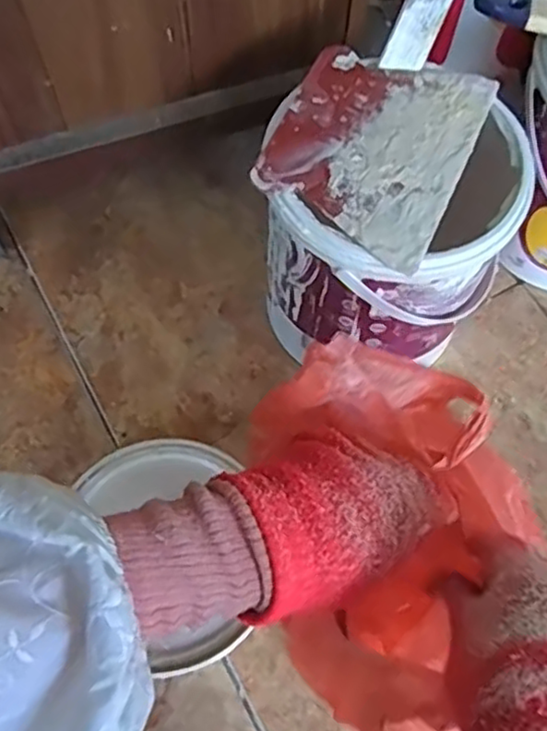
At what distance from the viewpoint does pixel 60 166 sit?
67.6cm

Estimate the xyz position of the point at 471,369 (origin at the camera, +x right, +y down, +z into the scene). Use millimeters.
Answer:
(179, 4, 609)

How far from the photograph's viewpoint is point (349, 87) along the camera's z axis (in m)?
0.486

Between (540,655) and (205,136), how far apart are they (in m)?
0.544

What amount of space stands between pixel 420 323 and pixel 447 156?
0.118 meters

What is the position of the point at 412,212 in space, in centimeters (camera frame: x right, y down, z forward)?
(9.0, -9.7, 43.9)

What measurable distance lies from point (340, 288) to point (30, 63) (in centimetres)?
28.0

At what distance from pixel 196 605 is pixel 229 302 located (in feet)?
1.278

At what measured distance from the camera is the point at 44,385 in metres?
0.600

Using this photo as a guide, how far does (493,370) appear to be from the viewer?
0.611 metres

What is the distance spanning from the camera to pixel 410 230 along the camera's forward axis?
1.421ft

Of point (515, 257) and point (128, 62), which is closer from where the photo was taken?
point (128, 62)

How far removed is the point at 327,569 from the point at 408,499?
2.34 inches

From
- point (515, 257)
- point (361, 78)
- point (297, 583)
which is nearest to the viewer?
point (297, 583)

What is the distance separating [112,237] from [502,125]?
366 mm

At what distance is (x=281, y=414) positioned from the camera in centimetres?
38.0

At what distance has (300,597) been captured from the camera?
302 mm

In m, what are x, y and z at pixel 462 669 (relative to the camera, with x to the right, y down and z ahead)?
(0.081, 0.130, 0.284)

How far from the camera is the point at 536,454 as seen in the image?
0.576m

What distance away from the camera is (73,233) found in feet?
2.182

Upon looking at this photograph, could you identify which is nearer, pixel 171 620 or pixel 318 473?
pixel 171 620

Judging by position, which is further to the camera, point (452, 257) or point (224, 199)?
point (224, 199)

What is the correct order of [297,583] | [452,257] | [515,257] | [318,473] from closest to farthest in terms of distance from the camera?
[297,583]
[318,473]
[452,257]
[515,257]
